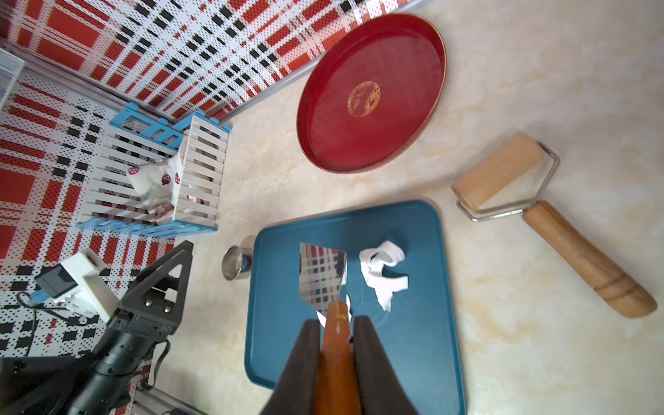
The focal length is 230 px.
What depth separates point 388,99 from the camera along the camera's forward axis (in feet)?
1.37

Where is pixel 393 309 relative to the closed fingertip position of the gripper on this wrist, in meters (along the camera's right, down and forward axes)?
(0.082, 0.087, 0.230)

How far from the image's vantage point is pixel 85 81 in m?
0.64

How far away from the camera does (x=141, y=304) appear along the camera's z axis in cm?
26.7

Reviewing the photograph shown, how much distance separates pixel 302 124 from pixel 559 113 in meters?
0.41

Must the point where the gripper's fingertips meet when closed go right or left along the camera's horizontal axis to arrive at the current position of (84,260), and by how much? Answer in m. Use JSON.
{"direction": "left", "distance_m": 0.300}

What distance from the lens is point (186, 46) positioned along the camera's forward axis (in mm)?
575

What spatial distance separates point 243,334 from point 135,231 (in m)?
0.46

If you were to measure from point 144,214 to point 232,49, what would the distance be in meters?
0.53

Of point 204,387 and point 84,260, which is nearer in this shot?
point 84,260

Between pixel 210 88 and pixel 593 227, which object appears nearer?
pixel 593 227

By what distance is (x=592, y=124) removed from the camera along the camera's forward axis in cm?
26.3

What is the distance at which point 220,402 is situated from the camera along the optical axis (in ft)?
1.53

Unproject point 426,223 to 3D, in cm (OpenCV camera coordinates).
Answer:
(13.1, 2.6, 33.1)

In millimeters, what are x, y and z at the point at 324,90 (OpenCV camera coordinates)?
(-22, -235, 515)

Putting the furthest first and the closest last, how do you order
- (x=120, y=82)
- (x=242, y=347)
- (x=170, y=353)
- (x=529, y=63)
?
1. (x=120, y=82)
2. (x=170, y=353)
3. (x=242, y=347)
4. (x=529, y=63)

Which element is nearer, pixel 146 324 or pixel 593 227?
pixel 593 227

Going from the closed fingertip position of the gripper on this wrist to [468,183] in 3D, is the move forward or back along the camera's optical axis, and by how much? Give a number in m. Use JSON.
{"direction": "forward", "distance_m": 0.188}

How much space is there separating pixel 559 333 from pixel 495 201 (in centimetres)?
14.2

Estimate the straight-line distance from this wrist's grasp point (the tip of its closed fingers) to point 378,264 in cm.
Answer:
25.1

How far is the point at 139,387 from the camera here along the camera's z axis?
63.1 cm

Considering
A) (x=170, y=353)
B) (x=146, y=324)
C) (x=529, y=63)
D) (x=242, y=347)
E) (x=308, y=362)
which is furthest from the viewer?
(x=170, y=353)

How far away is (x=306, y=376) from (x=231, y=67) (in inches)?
29.34

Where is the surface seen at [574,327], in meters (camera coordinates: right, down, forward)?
(0.242, 0.116, 0.233)

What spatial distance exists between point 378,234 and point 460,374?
0.19 meters

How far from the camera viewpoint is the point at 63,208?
1.932ft

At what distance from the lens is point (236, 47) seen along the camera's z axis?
0.58 m
